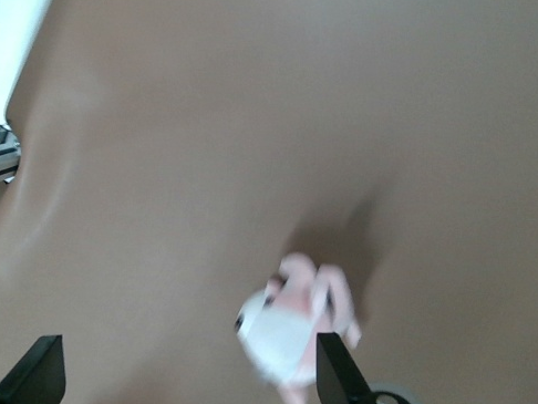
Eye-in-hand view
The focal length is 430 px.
Centering the tool tip on the small pale pink-and-white dog plush calls for a sideways translation of 10.7 centimeters to the right.
Counting only the direction the gripper points, the small pale pink-and-white dog plush is ahead of the jaw tips by 31.1 centimeters.
